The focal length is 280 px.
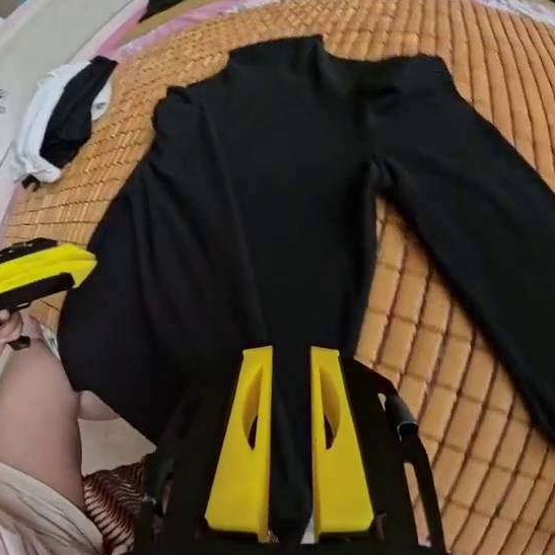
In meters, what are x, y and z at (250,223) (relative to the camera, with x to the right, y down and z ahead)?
(-0.027, -0.054, 0.285)

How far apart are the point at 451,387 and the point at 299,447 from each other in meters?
0.13

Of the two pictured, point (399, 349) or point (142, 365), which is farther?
point (142, 365)

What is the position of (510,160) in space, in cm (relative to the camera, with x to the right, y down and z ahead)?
(22.0, -12.9, 21.6)

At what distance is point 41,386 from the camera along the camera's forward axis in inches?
14.59

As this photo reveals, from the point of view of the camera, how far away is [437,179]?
0.23 meters

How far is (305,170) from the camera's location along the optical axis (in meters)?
0.28

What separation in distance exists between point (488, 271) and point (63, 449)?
60.1cm

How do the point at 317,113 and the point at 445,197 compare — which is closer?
the point at 445,197

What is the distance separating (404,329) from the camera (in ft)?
0.68

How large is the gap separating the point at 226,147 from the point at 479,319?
0.32 meters

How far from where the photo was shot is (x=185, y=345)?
0.27 meters

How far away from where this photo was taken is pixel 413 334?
8.03 inches

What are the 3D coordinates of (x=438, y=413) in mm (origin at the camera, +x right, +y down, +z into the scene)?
(123, 97, 176)

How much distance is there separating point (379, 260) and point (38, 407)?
542 mm

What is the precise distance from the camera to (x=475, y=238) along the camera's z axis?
0.676ft

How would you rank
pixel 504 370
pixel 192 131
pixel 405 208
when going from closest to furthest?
1. pixel 504 370
2. pixel 405 208
3. pixel 192 131

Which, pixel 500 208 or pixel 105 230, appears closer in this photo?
pixel 500 208

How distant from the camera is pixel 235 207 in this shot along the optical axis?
29.7 cm

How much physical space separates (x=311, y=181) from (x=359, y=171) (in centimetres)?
4.6

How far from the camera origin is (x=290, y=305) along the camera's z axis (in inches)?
9.59

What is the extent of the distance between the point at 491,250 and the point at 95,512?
0.58 metres

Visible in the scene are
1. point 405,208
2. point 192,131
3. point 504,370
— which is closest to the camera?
point 504,370
